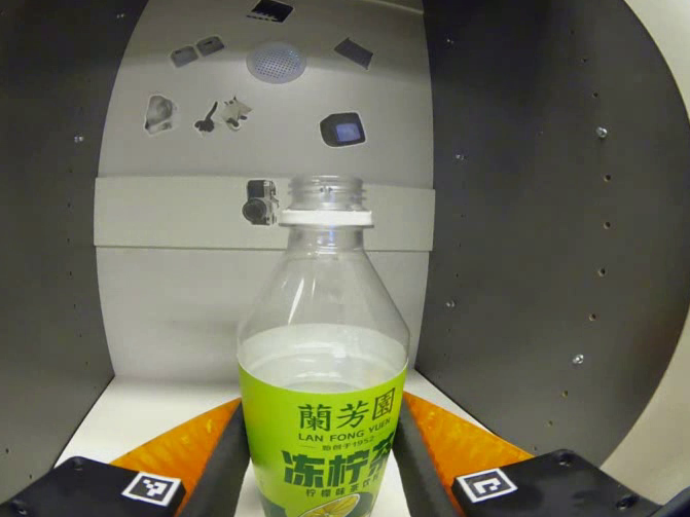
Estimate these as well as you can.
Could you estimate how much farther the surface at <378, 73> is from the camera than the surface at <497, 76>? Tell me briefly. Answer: It's 8.1 cm farther away.
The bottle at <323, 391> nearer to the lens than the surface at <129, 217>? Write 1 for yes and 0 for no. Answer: 1
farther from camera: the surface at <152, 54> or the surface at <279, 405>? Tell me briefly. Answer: Probably the surface at <152, 54>.
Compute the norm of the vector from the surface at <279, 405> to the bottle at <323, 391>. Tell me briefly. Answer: Approximately 1.7 cm.
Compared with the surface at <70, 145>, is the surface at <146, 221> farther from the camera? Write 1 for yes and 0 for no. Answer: 1
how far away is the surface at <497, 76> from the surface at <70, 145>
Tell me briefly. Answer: My estimate is 37.0 cm.
